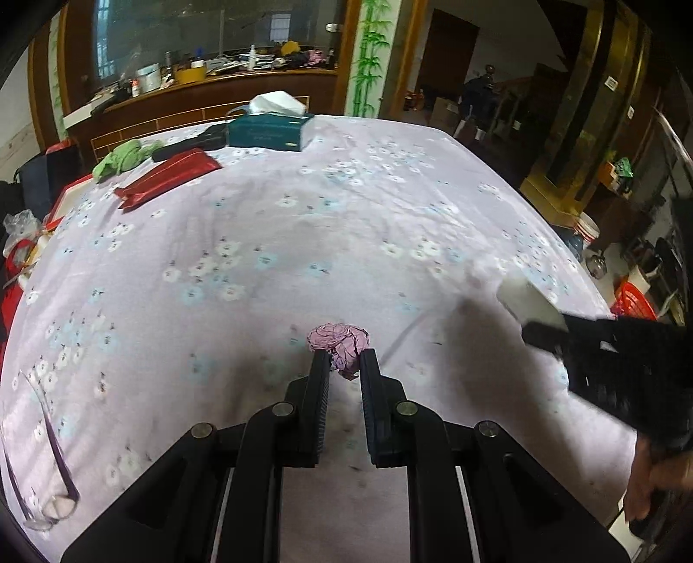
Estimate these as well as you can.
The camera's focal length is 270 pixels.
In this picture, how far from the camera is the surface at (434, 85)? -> Approximately 3.491 m.
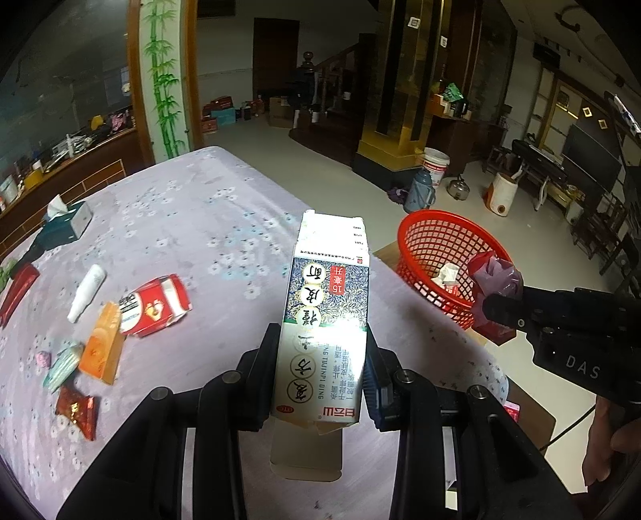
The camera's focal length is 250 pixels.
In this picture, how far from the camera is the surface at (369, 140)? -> Approximately 1.929 m.
